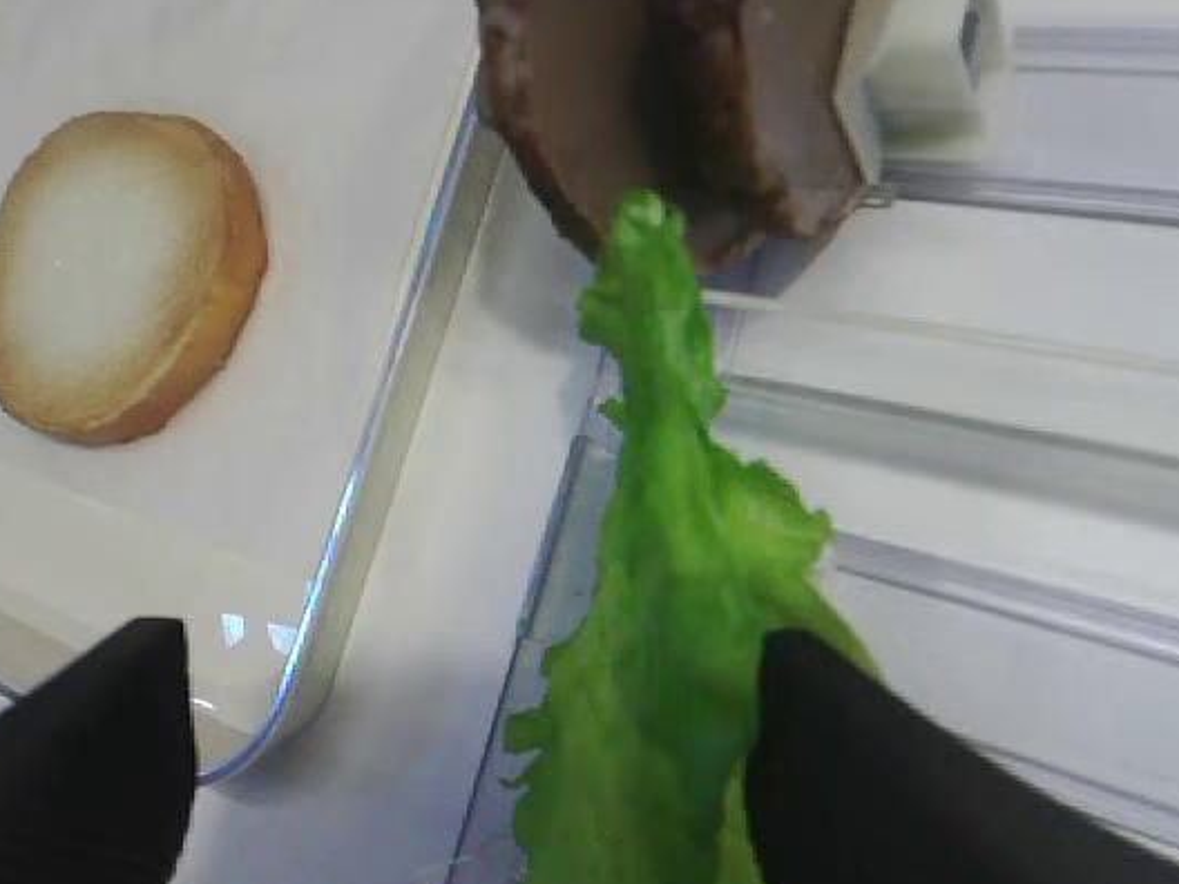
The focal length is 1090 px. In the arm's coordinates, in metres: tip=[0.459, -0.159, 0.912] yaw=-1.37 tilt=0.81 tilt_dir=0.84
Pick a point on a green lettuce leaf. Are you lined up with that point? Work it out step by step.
Green lettuce leaf: pixel (630, 829)
Spot straight below the gripper: (769, 698)
Offset right in the picture: about 0.008 m (as if seen from straight overhead; perspective puts the point's pixel left of the landing spot)
Offset up in the picture: about -0.018 m
Picture right, in the arm's axes = (cos(yaw), sin(yaw)) = (cos(-1.37), sin(-1.37)) = (0.199, -0.980)
Picture up, in the arm's axes = (-sin(yaw), cos(yaw)) = (0.980, 0.199)
Move = offset right * picture right + offset up * picture up = 0.008 * (0.199, -0.980) + (-0.018) * (0.980, 0.199) = (-0.016, -0.011) m
Goal = tip + move = (0.459, -0.159) + (-0.016, -0.011) = (0.443, -0.170) m
Distance to move = sqrt((-0.016)^2 + (-0.011)^2) = 0.019 m
Lined up (within 0.02 m)? 0.019 < 0.02, so yes
